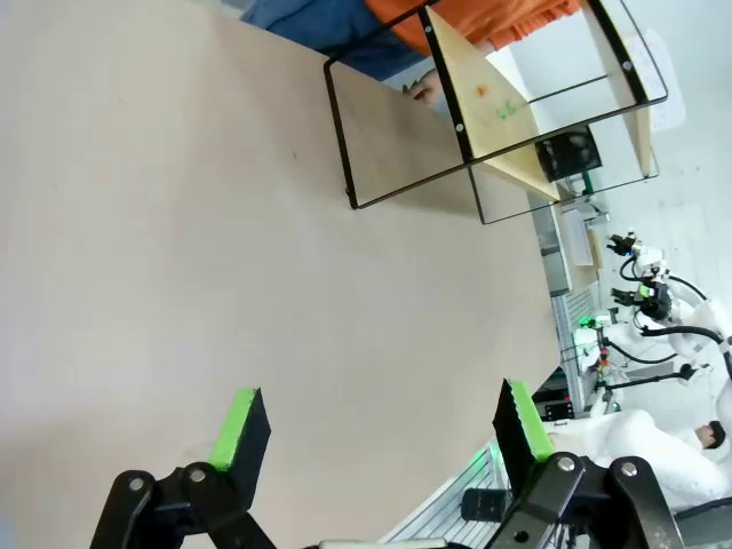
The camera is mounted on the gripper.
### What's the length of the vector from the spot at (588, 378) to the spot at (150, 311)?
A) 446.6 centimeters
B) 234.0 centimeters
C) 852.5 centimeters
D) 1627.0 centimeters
B

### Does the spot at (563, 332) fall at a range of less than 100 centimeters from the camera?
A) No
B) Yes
A

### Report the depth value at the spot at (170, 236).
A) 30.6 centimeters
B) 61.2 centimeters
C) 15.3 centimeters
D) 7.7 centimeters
A

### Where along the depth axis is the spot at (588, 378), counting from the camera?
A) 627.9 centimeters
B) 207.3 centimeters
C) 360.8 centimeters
B

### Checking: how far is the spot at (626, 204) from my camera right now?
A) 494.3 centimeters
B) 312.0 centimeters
B

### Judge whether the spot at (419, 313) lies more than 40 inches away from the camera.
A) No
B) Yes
A

